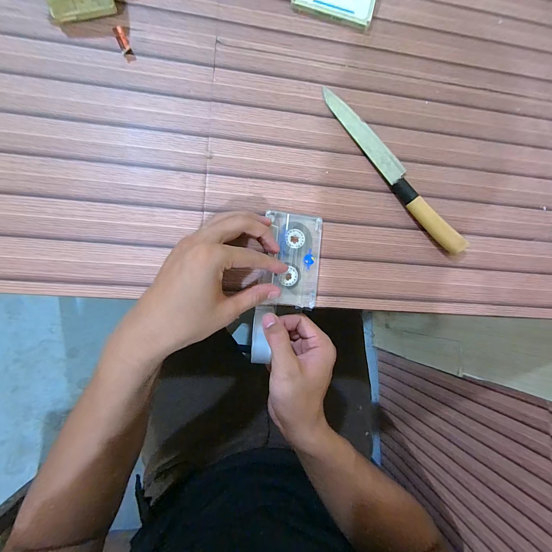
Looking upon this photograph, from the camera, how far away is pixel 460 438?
0.681 metres

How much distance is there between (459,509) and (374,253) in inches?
30.97

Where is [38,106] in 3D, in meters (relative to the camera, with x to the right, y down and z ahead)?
(-0.248, -0.177, 0.285)

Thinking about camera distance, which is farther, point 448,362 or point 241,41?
point 448,362

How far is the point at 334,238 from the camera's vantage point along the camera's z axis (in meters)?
0.314

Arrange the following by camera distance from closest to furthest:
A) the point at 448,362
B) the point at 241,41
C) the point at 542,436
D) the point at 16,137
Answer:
the point at 16,137, the point at 241,41, the point at 542,436, the point at 448,362

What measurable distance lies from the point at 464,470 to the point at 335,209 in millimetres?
771

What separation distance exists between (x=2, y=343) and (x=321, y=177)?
3.796 ft

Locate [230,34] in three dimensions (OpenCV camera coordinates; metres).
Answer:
(-0.053, -0.282, 0.318)

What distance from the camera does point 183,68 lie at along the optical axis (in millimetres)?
310

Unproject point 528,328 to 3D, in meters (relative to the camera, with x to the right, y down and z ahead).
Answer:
(0.464, 0.096, 0.501)

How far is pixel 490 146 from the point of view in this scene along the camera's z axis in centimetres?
35.5

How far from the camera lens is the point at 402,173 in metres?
0.327

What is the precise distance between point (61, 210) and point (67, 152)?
6.3cm

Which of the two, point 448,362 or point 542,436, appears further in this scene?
point 448,362

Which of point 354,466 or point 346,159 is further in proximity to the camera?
point 346,159

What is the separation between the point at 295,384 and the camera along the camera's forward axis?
0.837 feet

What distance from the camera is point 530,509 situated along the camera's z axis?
0.518 metres

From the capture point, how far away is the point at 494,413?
589 millimetres

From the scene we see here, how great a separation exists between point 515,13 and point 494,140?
0.200 m

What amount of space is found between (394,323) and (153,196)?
2.846ft

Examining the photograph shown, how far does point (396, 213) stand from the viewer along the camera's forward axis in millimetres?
328

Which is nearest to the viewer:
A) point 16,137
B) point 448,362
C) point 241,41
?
point 16,137
